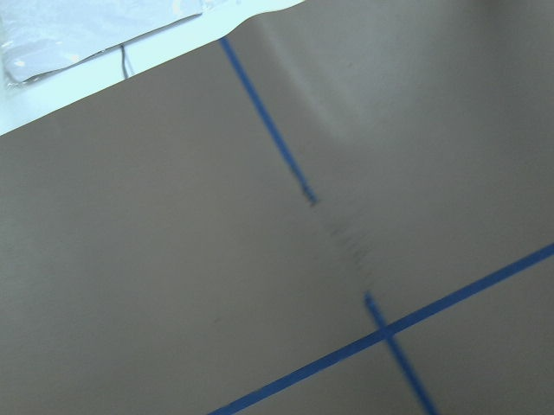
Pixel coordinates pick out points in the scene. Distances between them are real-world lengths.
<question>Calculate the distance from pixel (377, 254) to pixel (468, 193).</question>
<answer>About 11.6 cm</answer>
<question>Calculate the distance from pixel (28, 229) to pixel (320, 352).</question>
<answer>About 35.2 cm</answer>
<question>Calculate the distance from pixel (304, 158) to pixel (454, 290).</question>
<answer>About 20.5 cm</answer>
